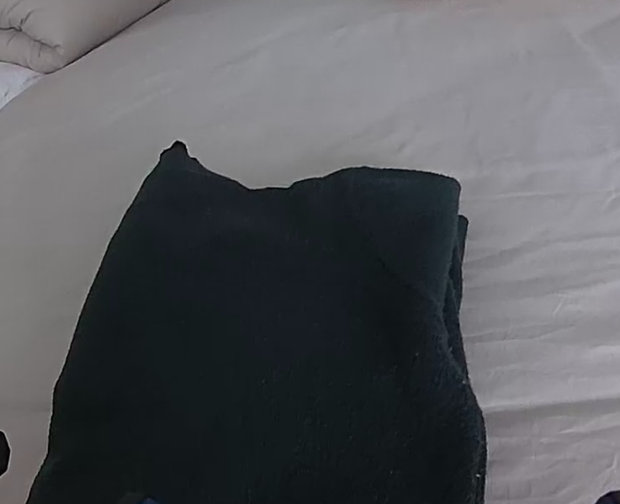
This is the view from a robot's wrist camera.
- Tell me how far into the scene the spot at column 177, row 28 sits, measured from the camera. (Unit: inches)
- 40.6 in
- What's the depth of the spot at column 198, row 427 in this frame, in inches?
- 8.6 in
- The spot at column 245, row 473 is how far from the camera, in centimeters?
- 19.4 cm
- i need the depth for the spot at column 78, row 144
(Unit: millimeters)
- 662 mm
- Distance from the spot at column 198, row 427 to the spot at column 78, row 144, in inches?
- 22.5 in
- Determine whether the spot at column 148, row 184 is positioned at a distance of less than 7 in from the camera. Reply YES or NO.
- NO
